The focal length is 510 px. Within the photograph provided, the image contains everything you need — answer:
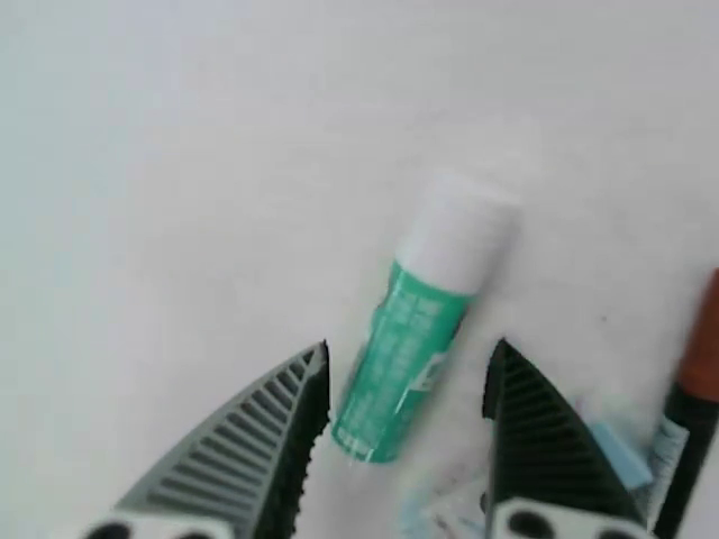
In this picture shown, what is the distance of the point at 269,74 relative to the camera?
0.483 feet

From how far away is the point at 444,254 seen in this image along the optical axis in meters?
0.132

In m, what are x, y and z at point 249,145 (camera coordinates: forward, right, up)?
(0.155, -0.033, 0.038)

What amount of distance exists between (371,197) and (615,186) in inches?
2.49

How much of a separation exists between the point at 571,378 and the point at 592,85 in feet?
0.249

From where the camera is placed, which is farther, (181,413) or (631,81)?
(181,413)

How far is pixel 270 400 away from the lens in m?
0.106

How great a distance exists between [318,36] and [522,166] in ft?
0.215

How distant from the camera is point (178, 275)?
0.596 ft

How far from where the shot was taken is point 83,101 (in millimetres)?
179

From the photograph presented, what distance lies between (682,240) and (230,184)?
0.127 metres

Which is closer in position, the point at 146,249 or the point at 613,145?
the point at 613,145

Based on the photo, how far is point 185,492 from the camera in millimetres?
85

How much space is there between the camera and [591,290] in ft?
0.436

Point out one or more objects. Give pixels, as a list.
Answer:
- glue stick [396,383]

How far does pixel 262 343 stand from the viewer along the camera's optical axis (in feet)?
0.569

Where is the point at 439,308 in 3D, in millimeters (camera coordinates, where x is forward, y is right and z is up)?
(133, 21, -10)
